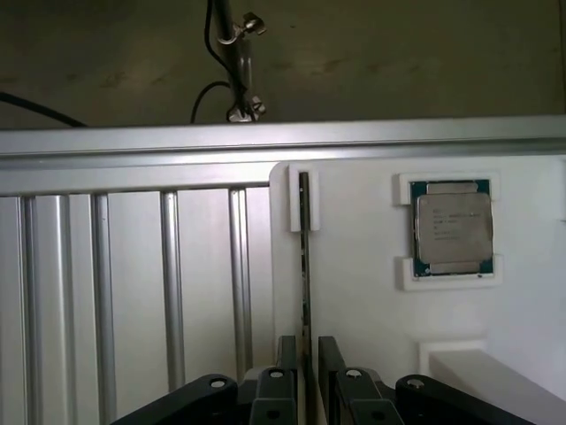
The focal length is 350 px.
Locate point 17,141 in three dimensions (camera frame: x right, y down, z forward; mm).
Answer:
(-153, -43, 199)

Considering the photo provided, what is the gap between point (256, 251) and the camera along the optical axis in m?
0.204

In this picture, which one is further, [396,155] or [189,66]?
[189,66]

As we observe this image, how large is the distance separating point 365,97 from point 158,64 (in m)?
0.656

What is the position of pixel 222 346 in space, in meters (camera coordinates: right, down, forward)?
(-0.035, 0.076, 0.203)

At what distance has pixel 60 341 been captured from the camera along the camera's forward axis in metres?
0.197

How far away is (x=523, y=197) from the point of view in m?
0.205

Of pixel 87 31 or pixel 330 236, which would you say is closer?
pixel 330 236

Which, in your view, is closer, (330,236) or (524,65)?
(330,236)

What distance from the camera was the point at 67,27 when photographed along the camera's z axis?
1.069 m

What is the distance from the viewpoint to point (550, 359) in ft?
0.666

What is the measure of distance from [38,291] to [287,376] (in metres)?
0.167

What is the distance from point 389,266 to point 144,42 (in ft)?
3.802

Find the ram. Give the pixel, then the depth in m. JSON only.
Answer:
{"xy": [304, 266], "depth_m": 0.184}

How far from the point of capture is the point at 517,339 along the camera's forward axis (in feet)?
0.663

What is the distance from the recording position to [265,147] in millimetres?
208

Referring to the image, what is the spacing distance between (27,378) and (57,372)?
0.054 ft

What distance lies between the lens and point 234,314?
0.205 meters
